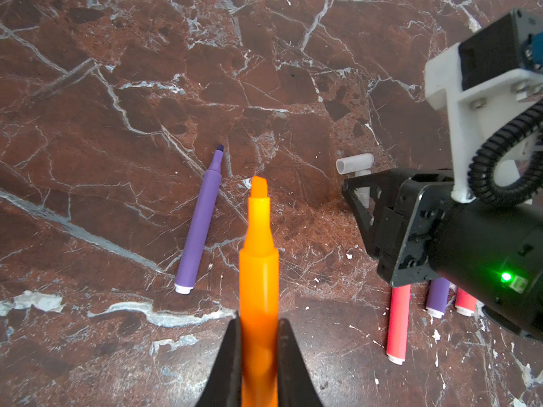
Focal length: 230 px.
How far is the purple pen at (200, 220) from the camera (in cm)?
18.6
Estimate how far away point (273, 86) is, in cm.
23.9
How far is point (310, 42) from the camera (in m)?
0.257
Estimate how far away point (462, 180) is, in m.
0.130
